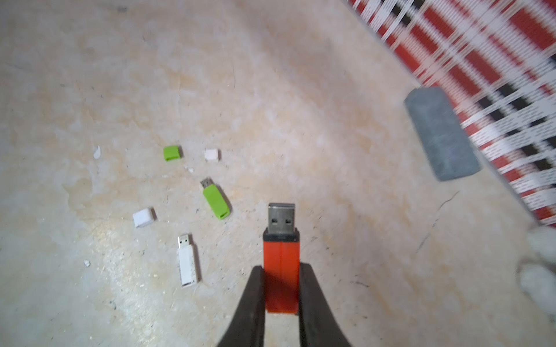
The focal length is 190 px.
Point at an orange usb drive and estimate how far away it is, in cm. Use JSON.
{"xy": [281, 235], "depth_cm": 8.8}
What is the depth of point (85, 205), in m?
0.234
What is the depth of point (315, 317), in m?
0.064
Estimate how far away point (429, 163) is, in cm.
34.7
